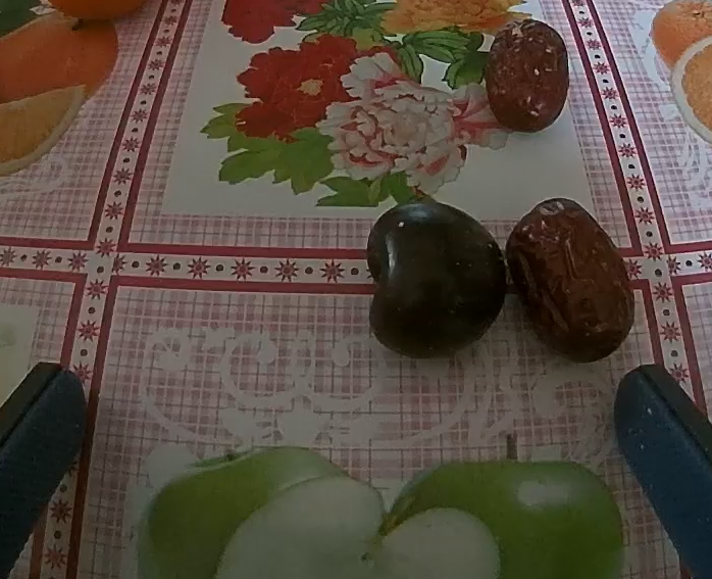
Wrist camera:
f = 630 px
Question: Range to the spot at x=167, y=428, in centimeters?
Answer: The camera is 11.4 centimeters from the spot at x=167, y=428.

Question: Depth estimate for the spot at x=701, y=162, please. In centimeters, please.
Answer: Estimated at 13.5 centimeters.

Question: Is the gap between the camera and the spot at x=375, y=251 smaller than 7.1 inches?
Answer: Yes.

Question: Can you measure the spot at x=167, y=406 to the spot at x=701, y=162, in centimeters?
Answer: 13.2 centimeters or so.

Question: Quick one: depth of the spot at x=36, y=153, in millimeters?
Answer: Its depth is about 142 millimeters.

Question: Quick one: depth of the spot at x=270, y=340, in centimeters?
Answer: I'd estimate 12.2 centimeters.

